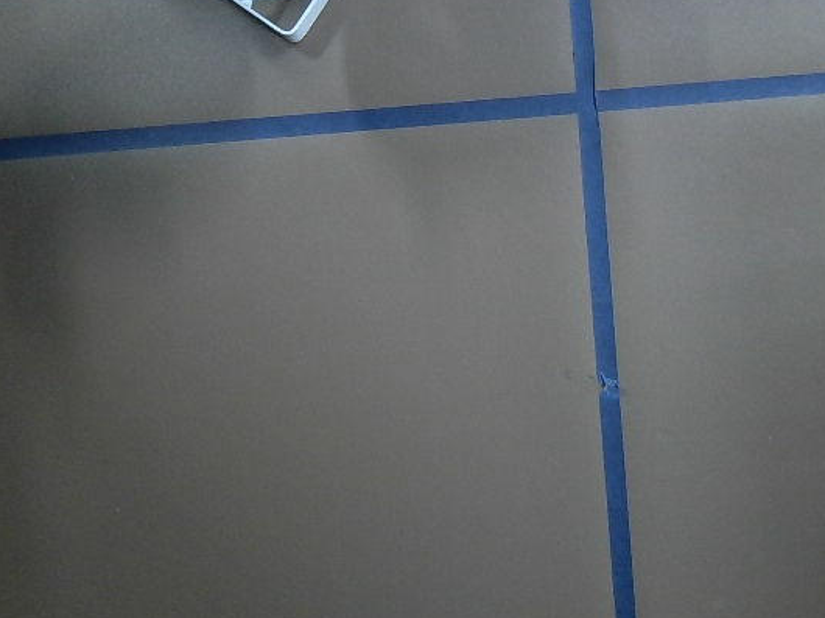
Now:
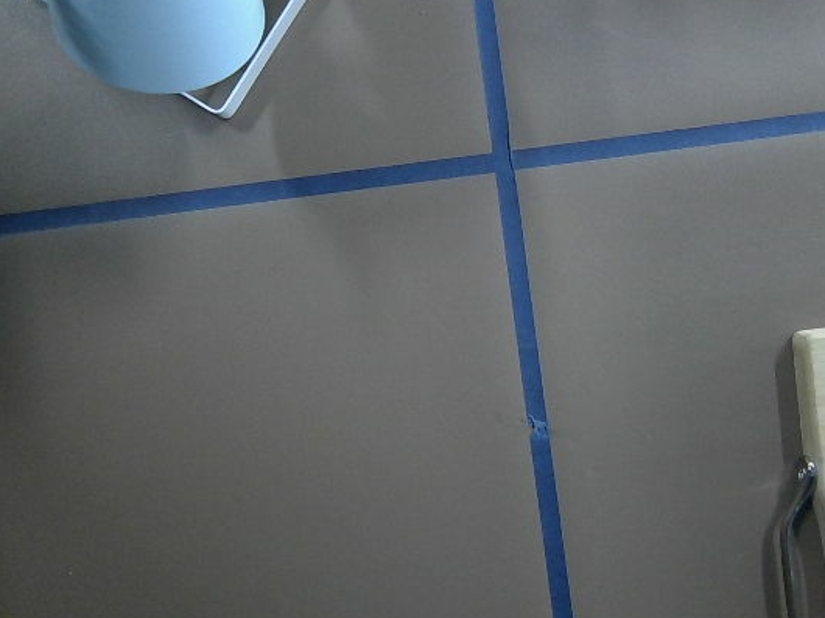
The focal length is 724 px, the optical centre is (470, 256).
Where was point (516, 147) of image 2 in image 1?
[601, 87]
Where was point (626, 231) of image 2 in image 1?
[714, 183]
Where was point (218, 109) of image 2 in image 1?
[288, 31]
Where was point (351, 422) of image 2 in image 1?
[412, 370]
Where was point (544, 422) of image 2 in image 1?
[614, 380]
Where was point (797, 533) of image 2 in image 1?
out of view
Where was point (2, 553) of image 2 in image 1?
[47, 486]
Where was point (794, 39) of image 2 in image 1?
out of view
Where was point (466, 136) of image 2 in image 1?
[548, 72]
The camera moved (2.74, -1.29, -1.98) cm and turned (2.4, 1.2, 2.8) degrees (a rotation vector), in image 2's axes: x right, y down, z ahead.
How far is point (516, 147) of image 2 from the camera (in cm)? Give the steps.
In image 1: (601, 87)
Lens distortion: small
Corrected for the turn = (601, 87) rotated by (-2.4, -1.2, -2.8) degrees = (577, 113)
Disparity in x = 577 - 516 = 61 px
Pixels from centre = 577 - 470 = 107 px
Depth = (focal length * move right - pixels from centre * move ahead) / disparity = (724 * 2.74 - 107 * (-1.98)) / 61 = (1983.76 - (-211.86)) / 61 = 2195.62 / 61 = 36.0 cm
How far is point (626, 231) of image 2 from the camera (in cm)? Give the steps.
In image 1: (714, 183)
Lens distortion: small
Corrected for the turn = (714, 183) rotated by (-2.4, -1.2, -2.8) degrees = (693, 203)
Disparity in x = 693 - 626 = 67 px
Pixels from centre = 693 - 470 = 223 px
Depth = (focal length * move right - pixels from centre * move ahead) / disparity = (724 * 2.74 - 223 * (-1.98)) / 67 = (1983.76 - (-441.54)) / 67 = 2425.3 / 67 = 36.2 cm
